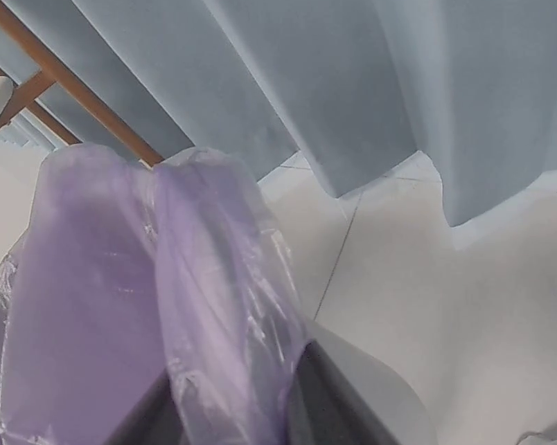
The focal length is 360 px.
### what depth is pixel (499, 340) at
0.380 m

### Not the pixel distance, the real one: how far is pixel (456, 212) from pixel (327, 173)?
0.175 m

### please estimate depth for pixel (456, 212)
0.414 m

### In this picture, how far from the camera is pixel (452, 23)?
0.212 m

